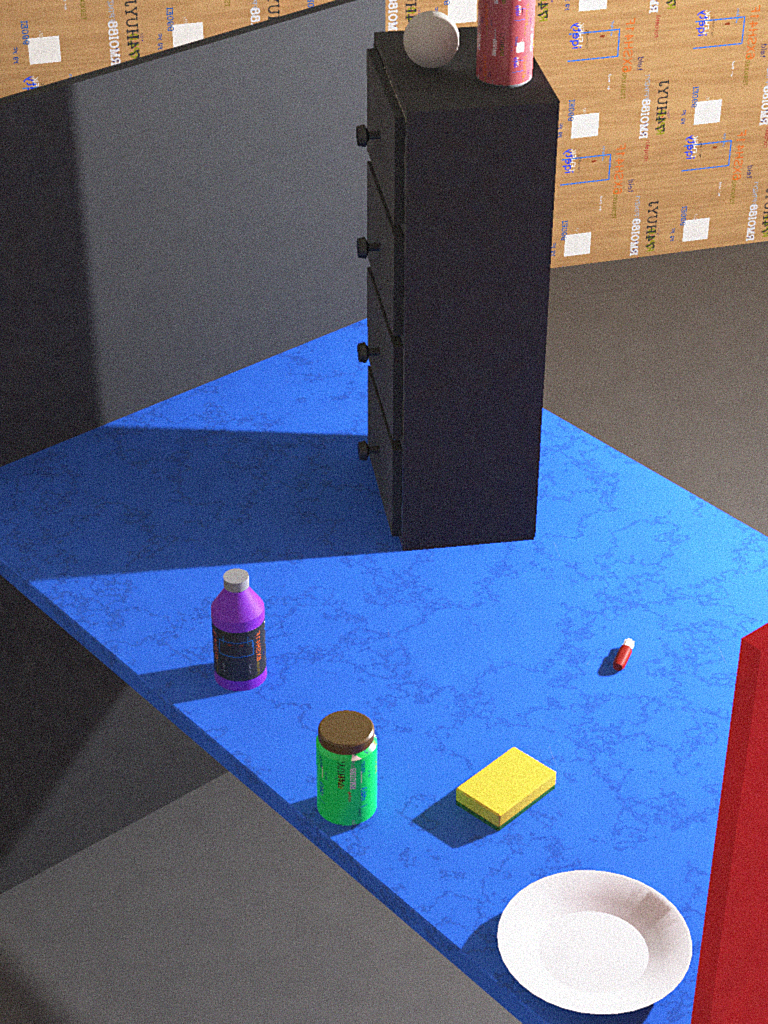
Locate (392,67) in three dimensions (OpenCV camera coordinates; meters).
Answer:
(0.010, -0.534, 2.406)

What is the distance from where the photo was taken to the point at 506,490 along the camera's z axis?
8.581 ft

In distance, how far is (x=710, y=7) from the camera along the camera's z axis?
4.70 m

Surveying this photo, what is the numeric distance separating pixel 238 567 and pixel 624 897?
2.463 ft

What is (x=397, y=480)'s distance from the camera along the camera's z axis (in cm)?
260.0

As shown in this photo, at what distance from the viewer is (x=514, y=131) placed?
7.644 ft

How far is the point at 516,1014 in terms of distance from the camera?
202.1cm

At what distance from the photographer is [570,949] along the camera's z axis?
2.06 meters

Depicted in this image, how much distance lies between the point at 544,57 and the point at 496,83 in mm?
2382

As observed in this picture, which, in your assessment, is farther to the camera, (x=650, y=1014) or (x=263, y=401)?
(x=263, y=401)

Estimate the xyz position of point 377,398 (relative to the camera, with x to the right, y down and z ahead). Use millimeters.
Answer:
(-9, -152, 2678)

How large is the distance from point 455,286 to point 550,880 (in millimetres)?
740

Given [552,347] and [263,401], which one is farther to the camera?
[552,347]

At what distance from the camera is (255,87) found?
2.81 m

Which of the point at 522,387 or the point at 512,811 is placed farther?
the point at 522,387

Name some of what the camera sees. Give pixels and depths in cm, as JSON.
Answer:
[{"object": "bottle", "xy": [238, 634], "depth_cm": 235.7}, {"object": "sponge", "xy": [505, 788], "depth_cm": 222.8}]

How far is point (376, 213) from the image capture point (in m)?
2.53

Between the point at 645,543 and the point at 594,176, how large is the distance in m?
2.37
